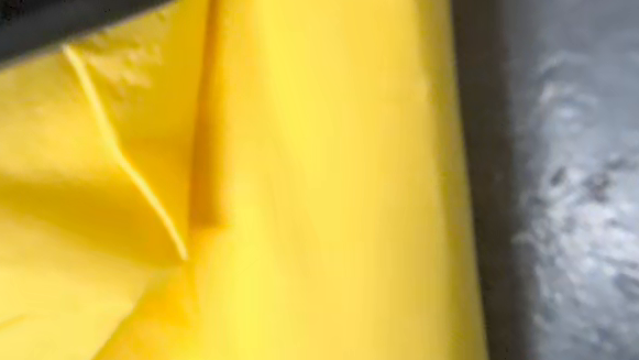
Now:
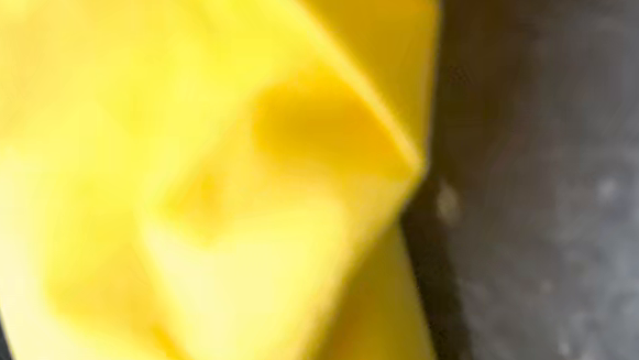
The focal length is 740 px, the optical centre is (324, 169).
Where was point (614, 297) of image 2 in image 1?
[554, 174]
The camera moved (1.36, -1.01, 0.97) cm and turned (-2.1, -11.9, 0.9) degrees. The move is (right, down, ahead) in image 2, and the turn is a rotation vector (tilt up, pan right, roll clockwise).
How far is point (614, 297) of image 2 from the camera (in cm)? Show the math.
In image 1: (554, 174)
Lens distortion: small, but non-square pixels can throw off triangulation
Estimated depth ≈ 4.9 cm
